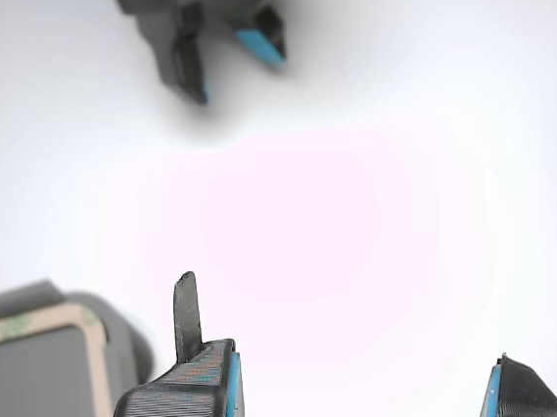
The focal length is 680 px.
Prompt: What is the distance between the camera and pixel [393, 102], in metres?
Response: 0.432 metres

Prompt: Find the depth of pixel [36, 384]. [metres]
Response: 0.319 metres

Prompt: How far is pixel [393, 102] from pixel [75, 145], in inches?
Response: 8.7 inches

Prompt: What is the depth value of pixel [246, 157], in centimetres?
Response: 43.0 centimetres

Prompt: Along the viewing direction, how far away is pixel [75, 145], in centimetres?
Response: 45.9 centimetres

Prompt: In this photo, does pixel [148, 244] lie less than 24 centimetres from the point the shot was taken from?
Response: No

